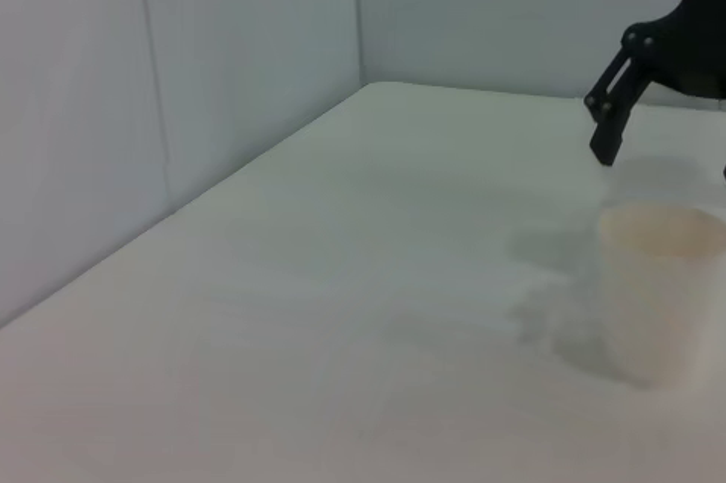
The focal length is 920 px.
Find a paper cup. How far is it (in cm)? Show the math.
Location: (652, 335)
Opposite edges: (666, 206), (666, 385)
Size in the image = 385 - 206 = 179 px
Actual size: about 9.5 cm
Distance = focal length * actual size / size in the image = 920 * 9.5 / 179 = 48.8 cm
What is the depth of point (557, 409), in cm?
47.0
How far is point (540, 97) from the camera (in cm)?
93.9
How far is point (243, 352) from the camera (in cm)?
52.1
